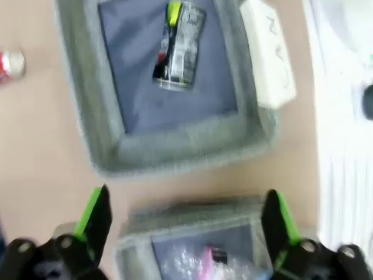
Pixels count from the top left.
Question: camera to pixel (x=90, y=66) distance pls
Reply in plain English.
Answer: I'd estimate 35.1 cm.

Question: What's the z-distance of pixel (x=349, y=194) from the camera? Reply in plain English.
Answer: The camera is 53.3 cm from pixel (x=349, y=194).

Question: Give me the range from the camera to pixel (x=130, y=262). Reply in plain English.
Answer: Somewhere near 37.5 cm.

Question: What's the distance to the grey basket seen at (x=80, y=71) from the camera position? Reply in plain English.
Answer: About 32.2 cm.

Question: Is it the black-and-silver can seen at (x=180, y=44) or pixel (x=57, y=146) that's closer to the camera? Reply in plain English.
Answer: Looks like the black-and-silver can seen at (x=180, y=44).

